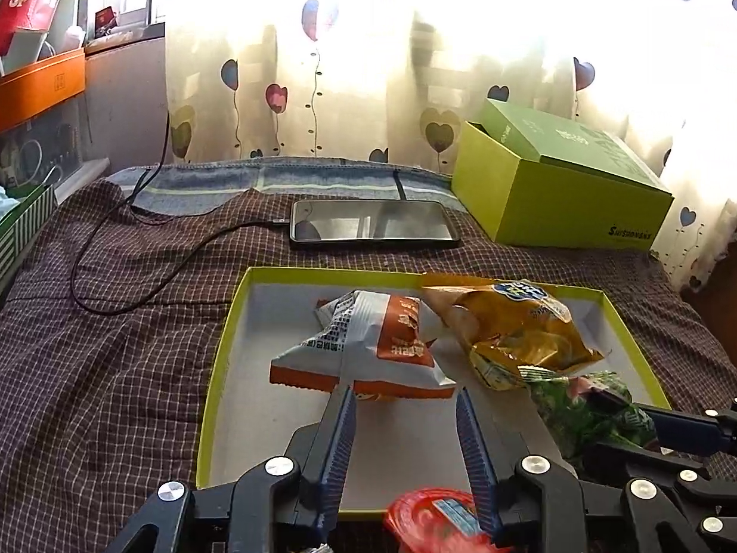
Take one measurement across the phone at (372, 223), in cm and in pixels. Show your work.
Real size ≈ 16.1 cm
Edges: (288, 224), (451, 223)
Size in the image = √((451 − 288)² + (224 − 223)²) = 163 px
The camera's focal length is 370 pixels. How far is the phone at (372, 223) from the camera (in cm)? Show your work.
Depth = focal length × real size / size in the image = 370 × 16.1 / 163 = 36.5 cm
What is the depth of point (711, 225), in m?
0.642
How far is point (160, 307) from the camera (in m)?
0.224
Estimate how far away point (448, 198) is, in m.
0.435
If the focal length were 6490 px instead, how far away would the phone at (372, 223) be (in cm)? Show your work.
Depth = focal length × real size / size in the image = 6490 × 16.1 / 163 = 641.0 cm
